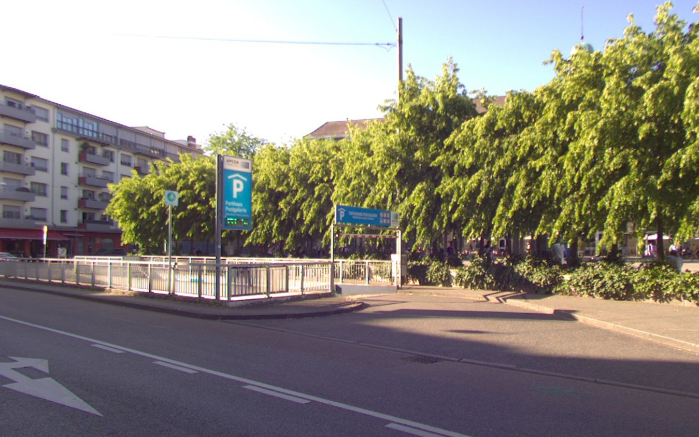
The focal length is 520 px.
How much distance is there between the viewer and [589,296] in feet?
49.0

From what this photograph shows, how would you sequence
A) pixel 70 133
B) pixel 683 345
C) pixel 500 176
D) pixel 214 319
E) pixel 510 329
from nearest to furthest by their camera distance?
pixel 683 345 < pixel 510 329 < pixel 214 319 < pixel 500 176 < pixel 70 133

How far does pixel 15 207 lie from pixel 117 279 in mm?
48062

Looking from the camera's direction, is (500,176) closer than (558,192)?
No

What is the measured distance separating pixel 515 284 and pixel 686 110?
715 centimetres

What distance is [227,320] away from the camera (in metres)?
11.9

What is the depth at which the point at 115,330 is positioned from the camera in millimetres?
9950

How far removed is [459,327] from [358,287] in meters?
10.1

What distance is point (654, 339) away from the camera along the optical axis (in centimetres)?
900

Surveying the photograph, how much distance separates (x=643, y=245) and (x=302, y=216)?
17.5 meters

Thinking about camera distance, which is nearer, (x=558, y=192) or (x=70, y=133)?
(x=558, y=192)

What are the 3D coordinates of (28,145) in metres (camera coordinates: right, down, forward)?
(-34.83, -7.63, 56.43)

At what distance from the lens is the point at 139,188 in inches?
1386

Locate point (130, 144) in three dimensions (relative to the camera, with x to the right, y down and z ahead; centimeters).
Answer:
(-3114, -1021, 7395)

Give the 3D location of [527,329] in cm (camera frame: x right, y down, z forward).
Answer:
(354, 214, 1017)

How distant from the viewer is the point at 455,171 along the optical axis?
1843 cm

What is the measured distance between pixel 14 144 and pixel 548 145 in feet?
188

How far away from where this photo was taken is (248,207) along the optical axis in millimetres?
14850

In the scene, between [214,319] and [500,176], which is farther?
[500,176]

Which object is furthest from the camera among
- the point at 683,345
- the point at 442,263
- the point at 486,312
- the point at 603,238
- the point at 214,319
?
the point at 442,263

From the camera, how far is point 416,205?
18846 millimetres

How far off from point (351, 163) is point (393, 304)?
1055cm

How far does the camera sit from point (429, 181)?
19.1 m
